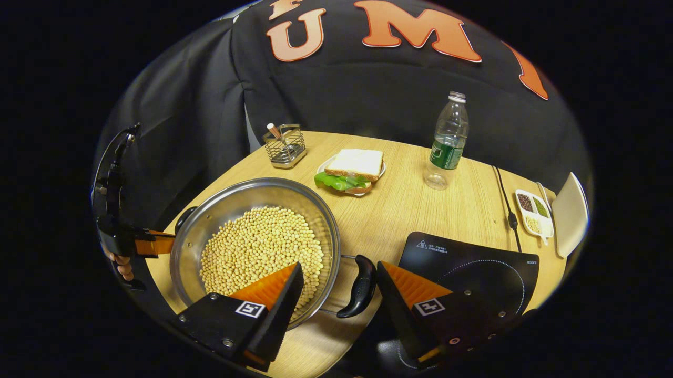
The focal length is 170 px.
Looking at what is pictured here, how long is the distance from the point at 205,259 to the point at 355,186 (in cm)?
29.0

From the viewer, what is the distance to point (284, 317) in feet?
0.261

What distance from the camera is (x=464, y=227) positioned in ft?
0.727

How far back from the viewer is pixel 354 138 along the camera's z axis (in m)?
0.527

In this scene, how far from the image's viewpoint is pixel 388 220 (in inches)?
10.30

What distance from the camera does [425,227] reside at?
240 mm

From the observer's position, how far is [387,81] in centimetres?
39.1

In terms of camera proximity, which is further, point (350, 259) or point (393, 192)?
point (393, 192)

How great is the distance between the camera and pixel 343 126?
1.993 feet

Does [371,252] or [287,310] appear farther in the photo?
[371,252]

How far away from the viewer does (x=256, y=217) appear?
26.1 centimetres

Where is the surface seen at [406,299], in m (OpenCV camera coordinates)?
(0.040, 0.059, 0.076)

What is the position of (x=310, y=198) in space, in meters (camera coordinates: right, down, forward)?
(-0.029, -0.010, 0.216)

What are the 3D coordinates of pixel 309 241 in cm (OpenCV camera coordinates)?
(-3.1, 5.3, 22.0)

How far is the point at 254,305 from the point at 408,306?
0.078 m

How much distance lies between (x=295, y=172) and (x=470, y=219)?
1.326 feet

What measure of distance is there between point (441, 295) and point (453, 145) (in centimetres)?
24.9

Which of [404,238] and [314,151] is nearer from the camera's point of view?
[404,238]

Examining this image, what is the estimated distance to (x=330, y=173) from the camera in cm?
33.1

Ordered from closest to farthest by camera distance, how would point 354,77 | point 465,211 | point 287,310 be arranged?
point 287,310 < point 465,211 < point 354,77

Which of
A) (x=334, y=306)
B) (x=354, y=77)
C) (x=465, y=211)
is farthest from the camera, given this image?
(x=354, y=77)

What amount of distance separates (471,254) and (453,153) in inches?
7.08

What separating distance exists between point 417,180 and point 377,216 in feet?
0.446
